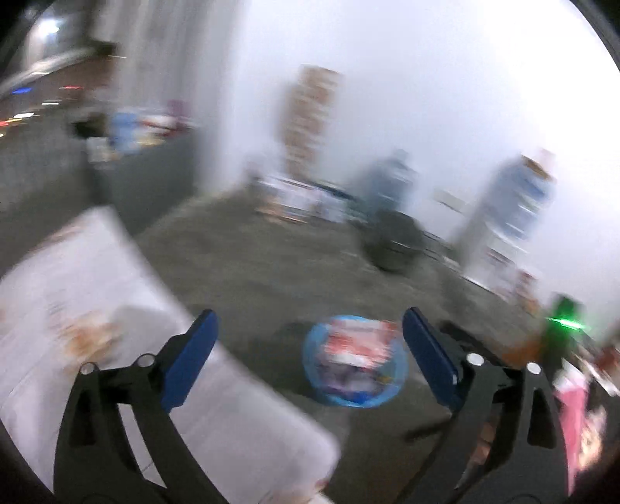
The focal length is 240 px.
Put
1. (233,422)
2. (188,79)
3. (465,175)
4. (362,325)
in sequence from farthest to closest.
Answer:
(465,175) → (188,79) → (362,325) → (233,422)

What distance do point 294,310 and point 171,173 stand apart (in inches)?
34.53

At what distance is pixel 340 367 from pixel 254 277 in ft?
1.730

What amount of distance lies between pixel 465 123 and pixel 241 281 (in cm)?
141.3

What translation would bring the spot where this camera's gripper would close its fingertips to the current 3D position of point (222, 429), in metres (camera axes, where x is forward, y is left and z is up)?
(0.041, 0.088, -0.145)

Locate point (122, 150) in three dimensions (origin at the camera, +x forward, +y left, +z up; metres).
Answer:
(0.682, 0.773, 0.397)

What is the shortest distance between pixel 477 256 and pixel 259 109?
1.523 m

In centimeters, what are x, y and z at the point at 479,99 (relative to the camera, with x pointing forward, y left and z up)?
(87.4, -92.3, 81.3)

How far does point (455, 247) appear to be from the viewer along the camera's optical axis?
4.626 ft

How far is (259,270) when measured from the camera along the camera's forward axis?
968mm

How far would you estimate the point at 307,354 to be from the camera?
20.56 inches

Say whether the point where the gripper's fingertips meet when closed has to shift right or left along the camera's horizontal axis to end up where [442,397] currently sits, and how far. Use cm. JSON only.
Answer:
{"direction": "right", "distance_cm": 4.7}

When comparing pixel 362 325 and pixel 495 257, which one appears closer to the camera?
pixel 362 325

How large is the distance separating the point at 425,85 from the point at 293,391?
1549 mm

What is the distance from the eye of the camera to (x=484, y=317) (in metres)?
0.992

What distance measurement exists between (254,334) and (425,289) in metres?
0.830

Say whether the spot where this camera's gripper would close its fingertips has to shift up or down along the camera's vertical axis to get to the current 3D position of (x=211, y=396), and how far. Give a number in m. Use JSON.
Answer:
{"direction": "down", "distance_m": 0.120}

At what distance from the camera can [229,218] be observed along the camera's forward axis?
3.885 feet

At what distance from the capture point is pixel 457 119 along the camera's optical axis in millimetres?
1004

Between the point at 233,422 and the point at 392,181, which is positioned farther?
the point at 392,181

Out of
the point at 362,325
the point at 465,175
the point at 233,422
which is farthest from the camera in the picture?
the point at 465,175

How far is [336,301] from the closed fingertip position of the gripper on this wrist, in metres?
0.826

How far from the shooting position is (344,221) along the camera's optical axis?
135.8cm

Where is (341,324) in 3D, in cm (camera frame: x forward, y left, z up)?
(58.7, -7.7, -19.7)

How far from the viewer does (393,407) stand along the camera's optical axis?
2.049ft

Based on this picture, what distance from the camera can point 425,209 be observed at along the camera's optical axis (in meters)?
1.387
